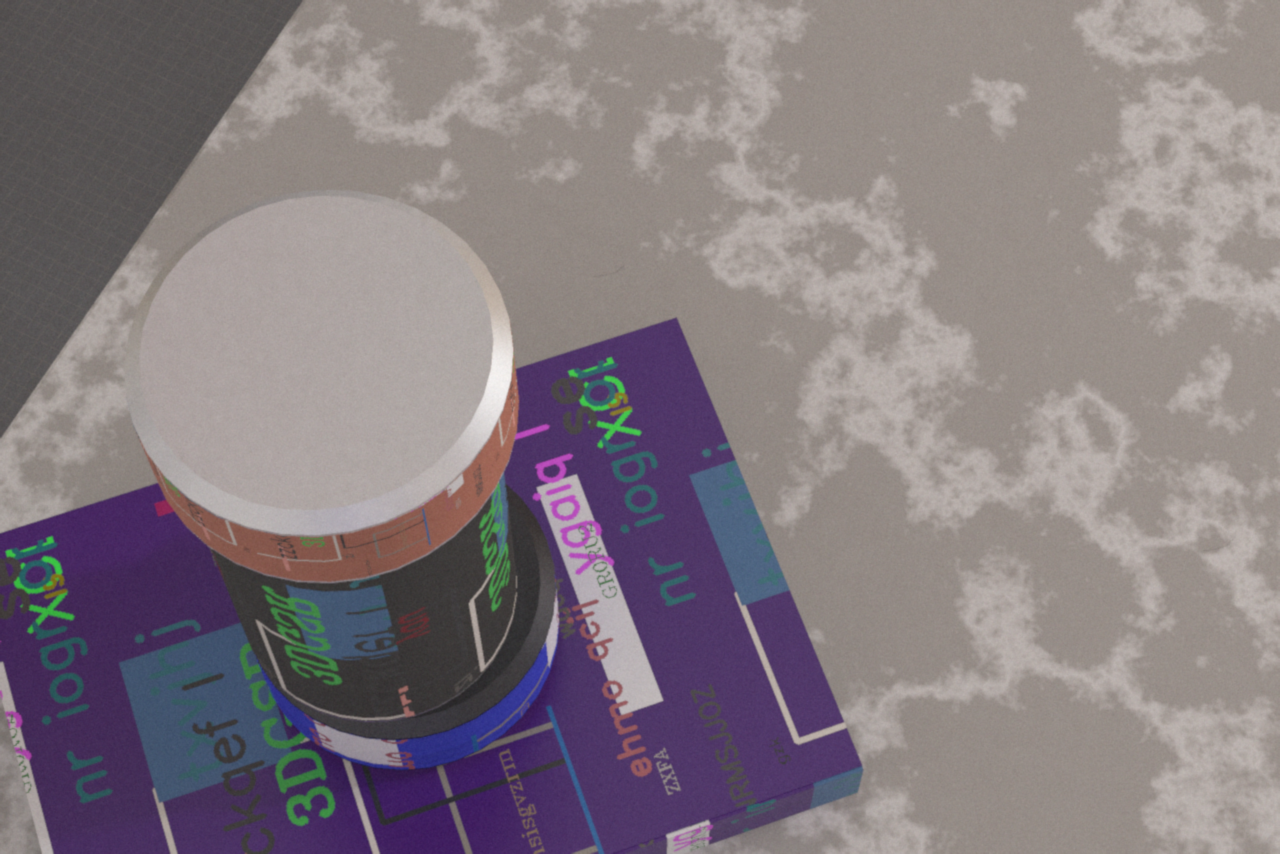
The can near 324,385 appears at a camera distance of 53.6 cm.
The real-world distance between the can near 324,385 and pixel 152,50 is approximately 110.6 cm.
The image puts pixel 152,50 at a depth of 159.0 cm.
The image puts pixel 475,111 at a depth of 80.5 cm.
